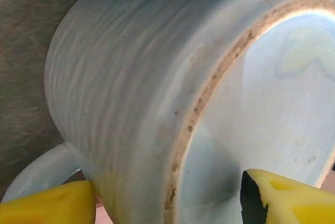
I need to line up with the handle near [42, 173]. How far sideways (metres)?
0.046 meters to the left.
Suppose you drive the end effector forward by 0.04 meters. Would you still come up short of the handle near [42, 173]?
No.
